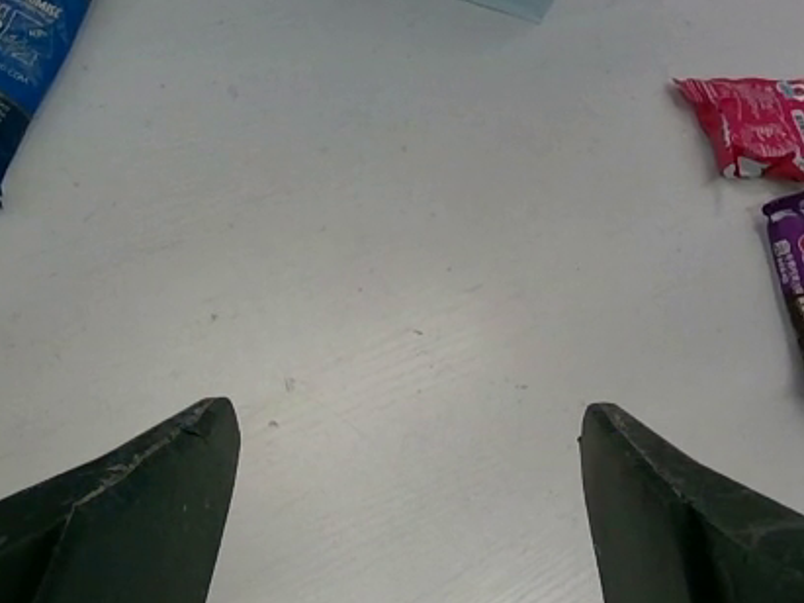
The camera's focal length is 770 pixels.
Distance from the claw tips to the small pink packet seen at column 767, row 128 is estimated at 39 centimetres.
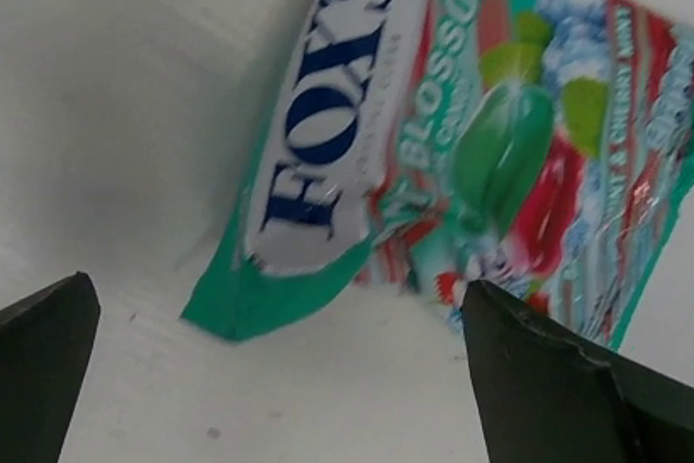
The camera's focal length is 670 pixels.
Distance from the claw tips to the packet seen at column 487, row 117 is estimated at 8 centimetres.
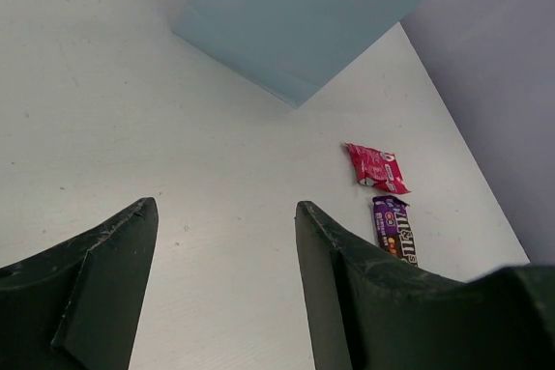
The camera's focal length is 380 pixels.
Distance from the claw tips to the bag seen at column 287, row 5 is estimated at 34 centimetres.
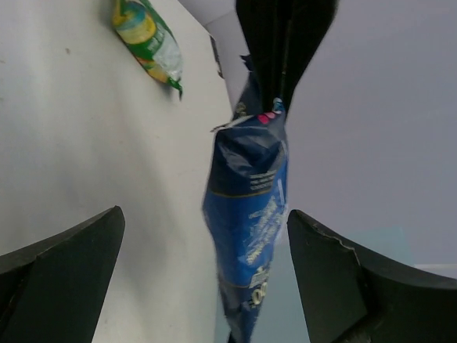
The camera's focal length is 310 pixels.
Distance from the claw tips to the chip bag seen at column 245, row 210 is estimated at 3 centimetres.
